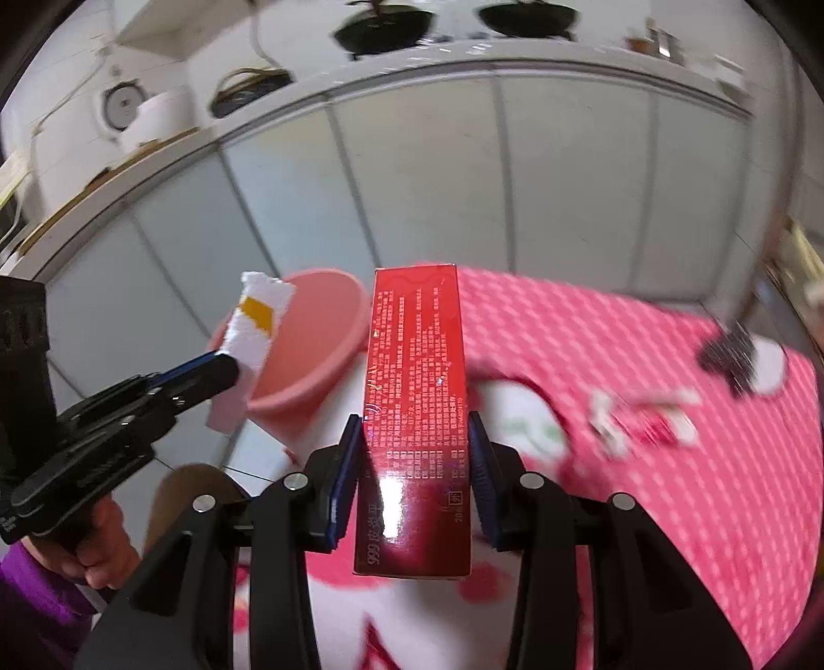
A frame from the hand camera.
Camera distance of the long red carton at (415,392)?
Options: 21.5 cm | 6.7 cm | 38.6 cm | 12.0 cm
12.0 cm
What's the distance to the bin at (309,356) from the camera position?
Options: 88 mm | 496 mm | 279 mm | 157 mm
496 mm
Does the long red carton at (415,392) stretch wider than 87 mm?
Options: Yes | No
No
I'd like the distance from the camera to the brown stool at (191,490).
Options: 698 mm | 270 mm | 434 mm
270 mm
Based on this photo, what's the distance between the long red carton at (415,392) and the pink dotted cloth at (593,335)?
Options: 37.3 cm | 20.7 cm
20.7 cm
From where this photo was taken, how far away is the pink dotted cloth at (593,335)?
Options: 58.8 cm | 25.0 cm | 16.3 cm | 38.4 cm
25.0 cm
